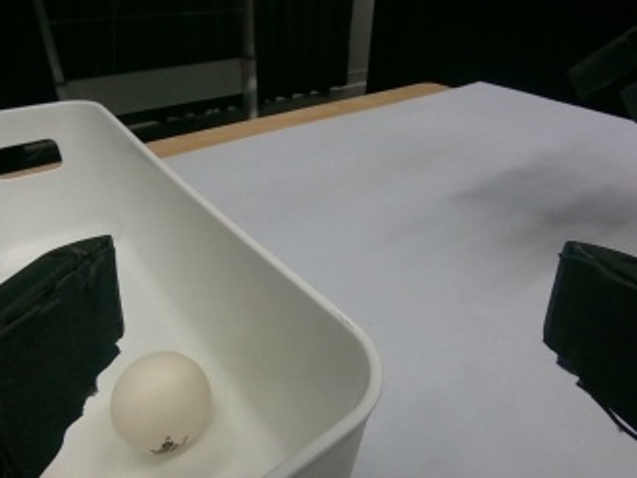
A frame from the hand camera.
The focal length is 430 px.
Input: What would you say the width of the small cream-white ball at pixel (162, 389) is? Reply in plain English.
Output: Something like 3.9 cm.
Input: How far is the white bin at pixel (217, 305) from the small cream-white ball at pixel (162, 389)? Reply in plain English.
Output: Around 4.1 cm, point to point.
Input: How far back from the lens is the small cream-white ball at pixel (162, 389)? Reply in plain English.
Output: 17.1 cm from the camera.
